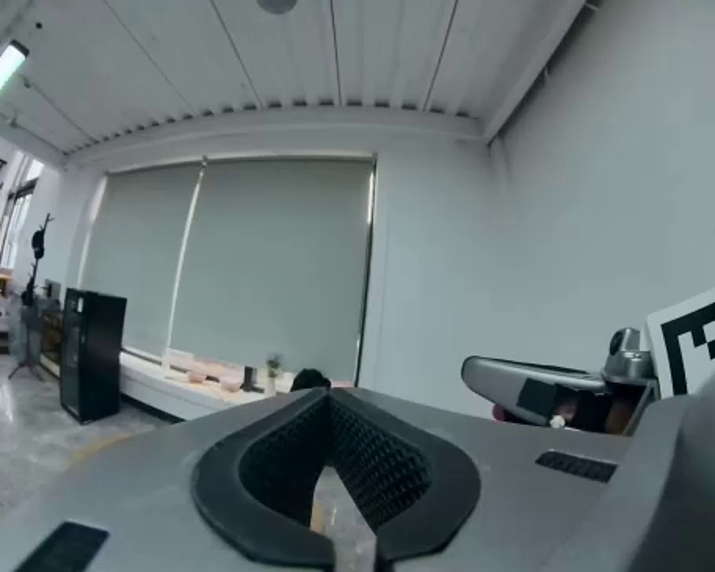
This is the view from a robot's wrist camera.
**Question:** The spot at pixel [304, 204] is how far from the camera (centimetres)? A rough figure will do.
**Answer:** 192 cm.

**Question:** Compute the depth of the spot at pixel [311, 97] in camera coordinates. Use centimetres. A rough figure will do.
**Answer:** 162 cm.

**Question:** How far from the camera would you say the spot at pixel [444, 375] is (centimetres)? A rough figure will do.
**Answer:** 164 cm.

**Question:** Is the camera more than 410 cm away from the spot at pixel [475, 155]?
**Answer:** No.

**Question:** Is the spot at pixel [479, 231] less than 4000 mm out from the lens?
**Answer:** Yes.

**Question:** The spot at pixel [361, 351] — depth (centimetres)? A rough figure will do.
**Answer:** 182 cm.

